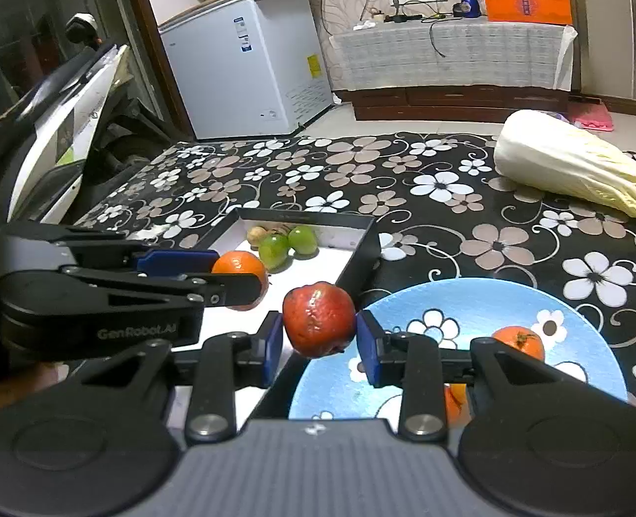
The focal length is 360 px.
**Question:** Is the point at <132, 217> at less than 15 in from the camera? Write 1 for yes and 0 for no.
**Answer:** 0

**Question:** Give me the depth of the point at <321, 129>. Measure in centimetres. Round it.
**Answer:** 196 cm.

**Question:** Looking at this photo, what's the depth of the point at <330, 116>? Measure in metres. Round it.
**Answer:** Roughly 2.11 m from the viewpoint.

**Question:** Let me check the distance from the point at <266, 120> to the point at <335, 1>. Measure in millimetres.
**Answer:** About 890 mm, straight-line.

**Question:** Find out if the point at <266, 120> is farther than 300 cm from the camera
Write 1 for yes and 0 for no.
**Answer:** 0

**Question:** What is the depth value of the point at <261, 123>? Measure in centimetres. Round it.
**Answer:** 198 cm from the camera.

